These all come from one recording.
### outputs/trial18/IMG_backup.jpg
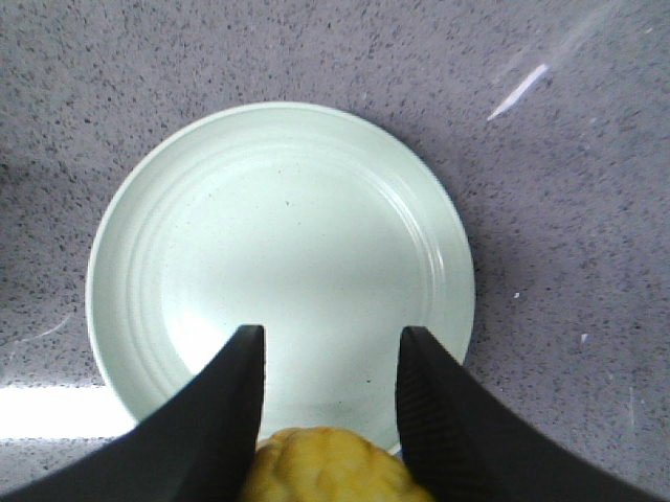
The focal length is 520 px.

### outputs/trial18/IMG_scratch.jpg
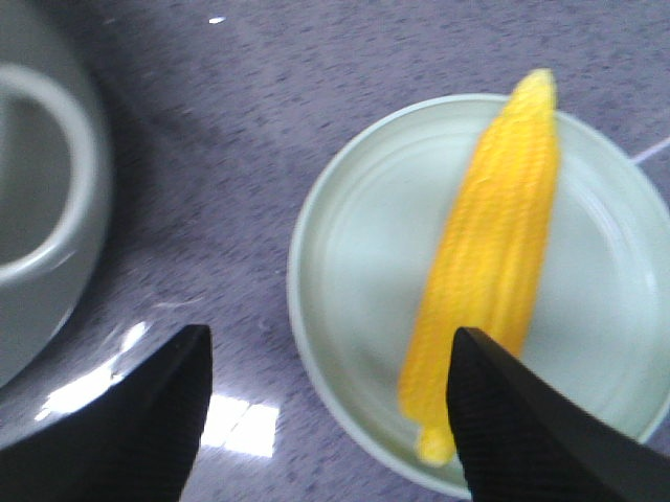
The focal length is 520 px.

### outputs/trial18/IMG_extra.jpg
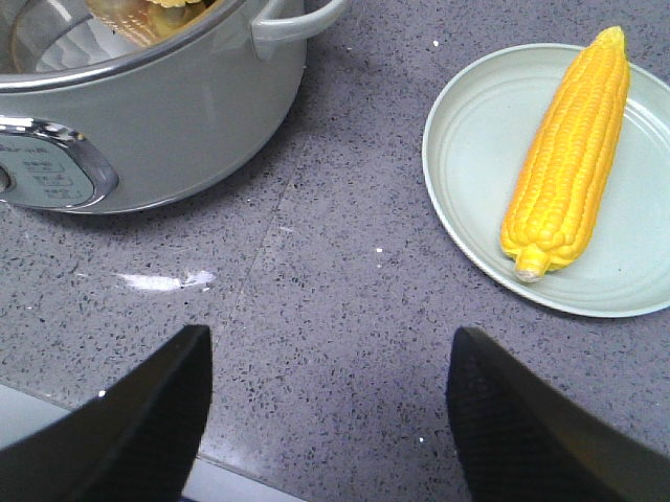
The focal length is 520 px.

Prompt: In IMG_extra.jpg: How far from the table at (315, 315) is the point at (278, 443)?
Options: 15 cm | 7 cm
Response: 7 cm

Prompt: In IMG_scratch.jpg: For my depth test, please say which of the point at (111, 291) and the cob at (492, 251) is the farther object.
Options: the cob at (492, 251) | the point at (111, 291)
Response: the point at (111, 291)

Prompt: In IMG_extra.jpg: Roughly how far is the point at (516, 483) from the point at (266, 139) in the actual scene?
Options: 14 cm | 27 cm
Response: 27 cm

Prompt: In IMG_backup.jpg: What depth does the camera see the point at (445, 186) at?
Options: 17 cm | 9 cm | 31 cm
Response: 31 cm

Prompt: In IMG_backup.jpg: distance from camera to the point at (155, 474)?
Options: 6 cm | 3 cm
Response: 6 cm

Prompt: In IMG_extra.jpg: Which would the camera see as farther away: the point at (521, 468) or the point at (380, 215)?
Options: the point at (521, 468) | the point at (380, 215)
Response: the point at (380, 215)

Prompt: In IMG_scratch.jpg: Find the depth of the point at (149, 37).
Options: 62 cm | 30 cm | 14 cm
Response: 30 cm

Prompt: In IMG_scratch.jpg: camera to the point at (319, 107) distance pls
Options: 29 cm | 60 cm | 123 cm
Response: 29 cm

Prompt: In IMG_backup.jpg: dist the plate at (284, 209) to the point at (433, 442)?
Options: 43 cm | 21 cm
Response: 21 cm

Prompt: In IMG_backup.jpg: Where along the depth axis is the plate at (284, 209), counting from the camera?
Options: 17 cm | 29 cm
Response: 29 cm

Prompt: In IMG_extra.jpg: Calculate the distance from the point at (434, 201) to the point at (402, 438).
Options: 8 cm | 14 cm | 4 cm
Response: 14 cm

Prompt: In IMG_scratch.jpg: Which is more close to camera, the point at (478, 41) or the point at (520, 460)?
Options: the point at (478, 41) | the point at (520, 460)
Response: the point at (520, 460)

